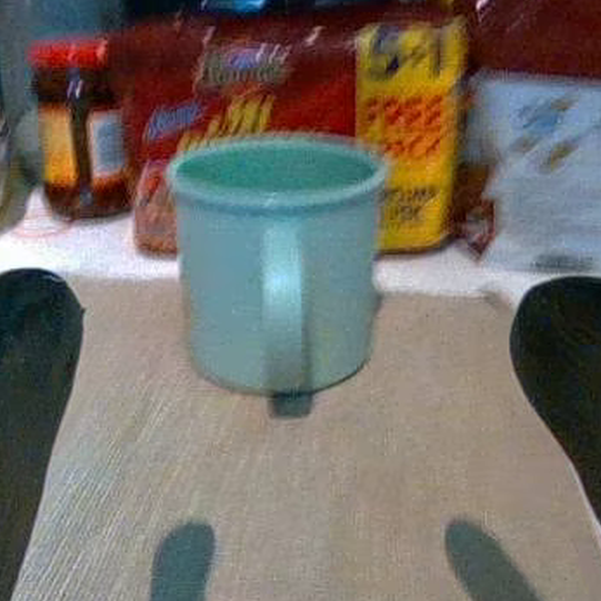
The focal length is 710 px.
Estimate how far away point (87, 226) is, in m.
0.43
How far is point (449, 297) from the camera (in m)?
0.34
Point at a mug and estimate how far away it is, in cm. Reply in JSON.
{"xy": [272, 264], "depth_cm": 23.8}
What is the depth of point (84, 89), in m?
0.41
